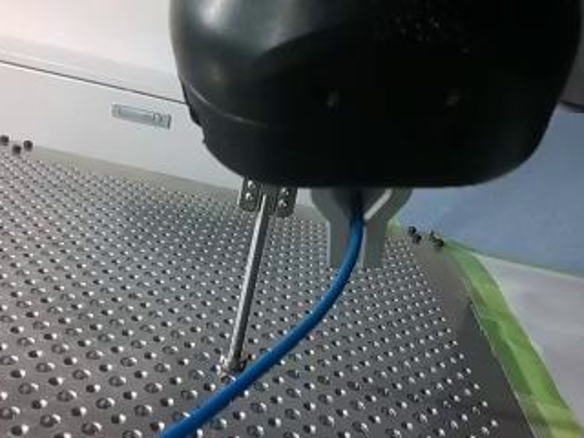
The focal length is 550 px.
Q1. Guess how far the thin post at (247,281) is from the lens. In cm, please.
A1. The depth is 33.2 centimetres.

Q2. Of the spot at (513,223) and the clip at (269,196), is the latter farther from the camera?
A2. No

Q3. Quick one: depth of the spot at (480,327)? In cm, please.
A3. Close to 48.3 centimetres.

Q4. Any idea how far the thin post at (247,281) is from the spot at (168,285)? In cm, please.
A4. I'd say 12.4 centimetres.

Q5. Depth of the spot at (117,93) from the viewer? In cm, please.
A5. It's about 112.7 centimetres away.

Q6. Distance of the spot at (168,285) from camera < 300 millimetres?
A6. No

